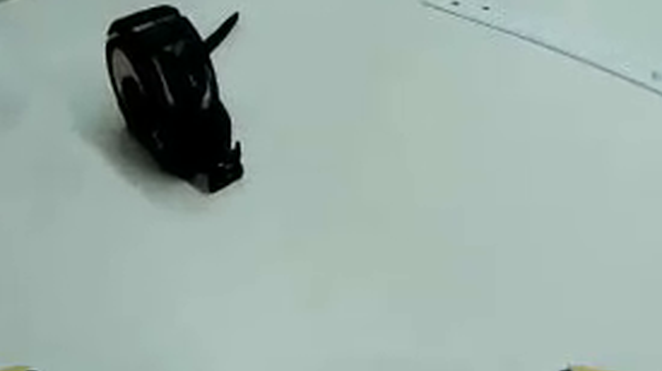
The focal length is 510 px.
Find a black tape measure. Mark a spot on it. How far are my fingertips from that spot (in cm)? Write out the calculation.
Where the fingertips would meet: at (320, 369), depth ≈ 12.5 cm
Black tape measure: at (157, 54), depth ≈ 27.4 cm
Ahead = object depth - fingertip depth = 27.4 - 12.5 = 14.9 cm
Right of the fingertips ≈ -8.7 cm
Down from the fingertips ≈ -10.8 cm
Total distance = sqrt(ahead^2 + right^2 + down^2) = sqrt(14.9^2 + (-8.7)^2 + (-10.8)^2) = 20.4 cm
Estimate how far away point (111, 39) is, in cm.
29.2
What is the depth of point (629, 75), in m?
0.414
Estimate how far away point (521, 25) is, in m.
0.499
